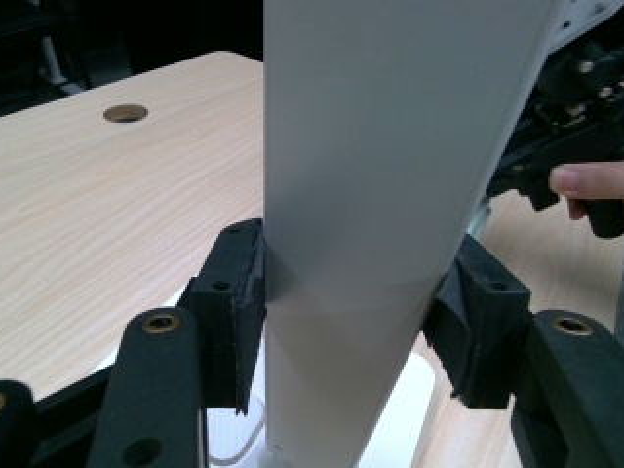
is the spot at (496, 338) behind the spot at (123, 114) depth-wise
No
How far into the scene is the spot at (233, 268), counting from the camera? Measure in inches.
Roughly 3.2 inches
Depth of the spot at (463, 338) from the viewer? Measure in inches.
Roughly 3.0 inches
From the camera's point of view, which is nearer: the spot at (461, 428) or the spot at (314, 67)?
The spot at (314, 67)
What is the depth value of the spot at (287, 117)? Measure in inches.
Roughly 2.8 inches
